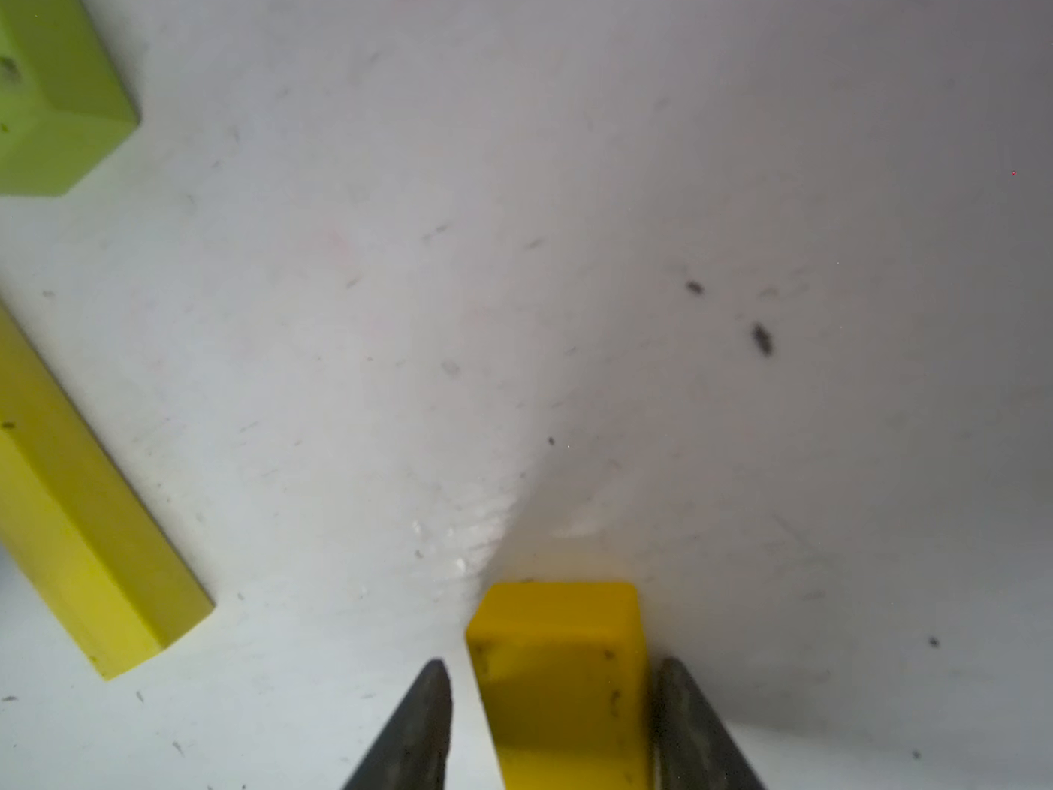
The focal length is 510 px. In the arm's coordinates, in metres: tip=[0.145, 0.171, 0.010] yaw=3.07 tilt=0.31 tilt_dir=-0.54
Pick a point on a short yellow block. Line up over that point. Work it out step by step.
Short yellow block: pixel (560, 655)
Going straight down, the gripper lands at: (544, 688)
Offset right in the image ≈ 0.005 m
Offset up in the image ≈ 0.017 m
Image right, in the arm's axes = (cos(yaw), sin(yaw)) = (cos(3.07), sin(3.07)) = (-0.997, 0.072)
Image up, in the arm's axes = (-sin(yaw), cos(yaw)) = (-0.072, -0.997)
Move = offset right × image right + offset up × image up = 0.005 × (-0.997, 0.072) + 0.017 × (-0.072, -0.997) = (-0.006, -0.017) m
Target = tip + move = (0.145, 0.171) + (-0.006, -0.017) = (0.139, 0.154) m
Length of the move = √((-0.006)² + (-0.017)²) = 0.018 m
Lined up to begin with (within 0.02 m)? 0.018 < 0.02, so yes
